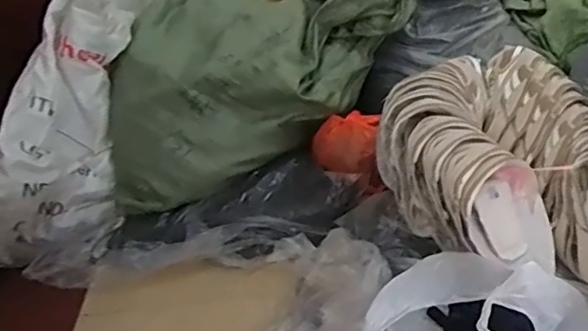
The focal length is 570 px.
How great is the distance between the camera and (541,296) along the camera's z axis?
64.6 centimetres

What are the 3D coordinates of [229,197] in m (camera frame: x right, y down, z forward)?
(-0.140, 0.073, 1.343)

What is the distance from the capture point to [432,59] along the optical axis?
1.373 metres

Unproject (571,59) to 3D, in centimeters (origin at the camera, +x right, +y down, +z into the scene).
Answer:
(71.8, -27.7, 138.4)

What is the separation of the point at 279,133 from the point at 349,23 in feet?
0.999

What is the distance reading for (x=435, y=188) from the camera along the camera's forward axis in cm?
89.8

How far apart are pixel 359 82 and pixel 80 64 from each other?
585 mm

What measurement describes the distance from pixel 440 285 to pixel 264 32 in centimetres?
82.6

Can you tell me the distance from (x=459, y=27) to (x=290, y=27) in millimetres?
440

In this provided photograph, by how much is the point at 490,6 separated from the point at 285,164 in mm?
704

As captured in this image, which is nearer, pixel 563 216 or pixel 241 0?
pixel 563 216

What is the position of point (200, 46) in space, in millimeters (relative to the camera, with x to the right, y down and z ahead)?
(-217, -285, 1416)

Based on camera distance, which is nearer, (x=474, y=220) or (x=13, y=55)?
(x=474, y=220)

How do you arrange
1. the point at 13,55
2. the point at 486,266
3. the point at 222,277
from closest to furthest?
the point at 486,266 < the point at 13,55 < the point at 222,277

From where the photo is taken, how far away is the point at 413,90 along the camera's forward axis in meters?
1.029

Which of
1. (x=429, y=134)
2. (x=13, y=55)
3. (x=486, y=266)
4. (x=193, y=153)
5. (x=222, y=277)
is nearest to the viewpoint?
(x=486, y=266)

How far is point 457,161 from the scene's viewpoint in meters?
0.886

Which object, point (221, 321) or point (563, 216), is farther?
point (221, 321)

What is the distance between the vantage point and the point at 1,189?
1.201 meters

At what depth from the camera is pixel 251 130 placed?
1.323m

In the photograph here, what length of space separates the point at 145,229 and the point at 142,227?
0.044 ft

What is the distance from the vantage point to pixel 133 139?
4.441 feet

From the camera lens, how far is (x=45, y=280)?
134.2cm
